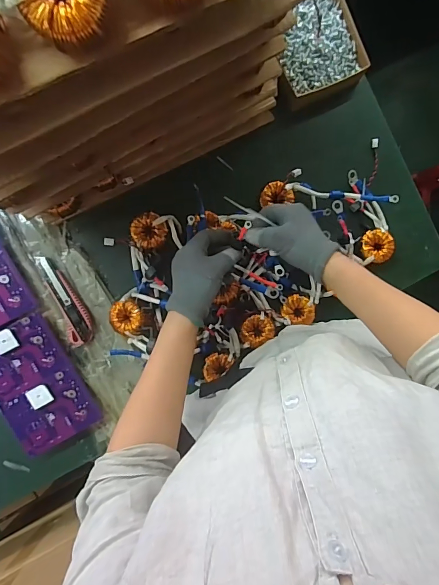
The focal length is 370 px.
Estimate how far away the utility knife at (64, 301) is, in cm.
59.8
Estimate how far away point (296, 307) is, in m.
0.619
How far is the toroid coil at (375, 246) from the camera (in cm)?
63.9
